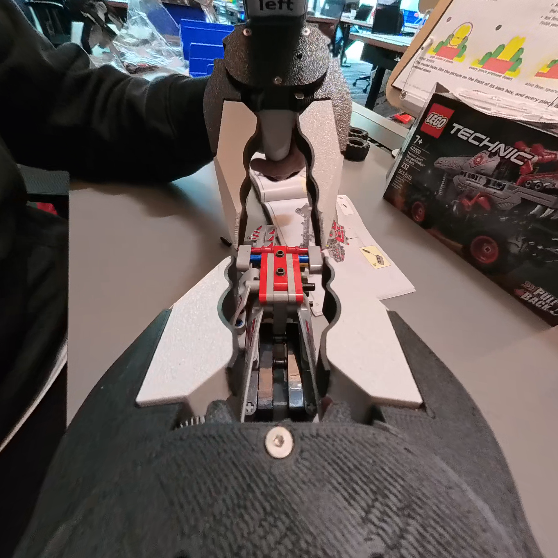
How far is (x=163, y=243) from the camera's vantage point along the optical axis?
273mm

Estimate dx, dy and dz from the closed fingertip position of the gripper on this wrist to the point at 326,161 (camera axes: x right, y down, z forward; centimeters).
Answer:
(3.2, -6.5, 0.4)

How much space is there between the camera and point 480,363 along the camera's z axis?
21.6cm

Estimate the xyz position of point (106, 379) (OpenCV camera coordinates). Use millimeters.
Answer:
(-48, 28, 66)

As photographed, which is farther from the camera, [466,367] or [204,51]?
[204,51]

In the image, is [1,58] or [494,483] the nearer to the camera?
[494,483]

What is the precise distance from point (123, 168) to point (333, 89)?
0.979ft

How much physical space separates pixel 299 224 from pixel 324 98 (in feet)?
0.524

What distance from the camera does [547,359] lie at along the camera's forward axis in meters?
0.226

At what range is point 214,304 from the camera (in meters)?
0.093

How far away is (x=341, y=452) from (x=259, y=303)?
0.294 ft

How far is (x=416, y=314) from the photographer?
0.802ft

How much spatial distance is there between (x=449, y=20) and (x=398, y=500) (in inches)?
24.48

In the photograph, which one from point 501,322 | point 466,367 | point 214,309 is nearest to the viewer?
point 214,309

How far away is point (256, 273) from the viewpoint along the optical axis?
0.139 m

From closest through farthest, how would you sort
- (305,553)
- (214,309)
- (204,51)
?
(305,553) → (214,309) → (204,51)

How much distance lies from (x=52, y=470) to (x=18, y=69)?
38.6 centimetres

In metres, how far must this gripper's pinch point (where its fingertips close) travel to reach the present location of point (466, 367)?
0.204

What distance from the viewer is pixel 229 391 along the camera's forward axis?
7.6cm

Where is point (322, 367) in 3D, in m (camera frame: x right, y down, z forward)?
(0.014, 0.028, 0.075)

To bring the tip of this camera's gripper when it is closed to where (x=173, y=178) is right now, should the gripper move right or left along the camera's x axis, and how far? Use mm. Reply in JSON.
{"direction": "left", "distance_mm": 150}

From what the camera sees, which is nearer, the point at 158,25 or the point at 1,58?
the point at 1,58

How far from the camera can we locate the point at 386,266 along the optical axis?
285 millimetres

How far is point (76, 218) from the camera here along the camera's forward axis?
0.282 metres

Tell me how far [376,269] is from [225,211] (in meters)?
0.198

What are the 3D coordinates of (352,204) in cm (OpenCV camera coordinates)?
(11.3, -11.4, 35.9)

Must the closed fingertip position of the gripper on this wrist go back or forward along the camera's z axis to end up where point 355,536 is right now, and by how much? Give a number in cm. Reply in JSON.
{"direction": "back", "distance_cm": 11.4}
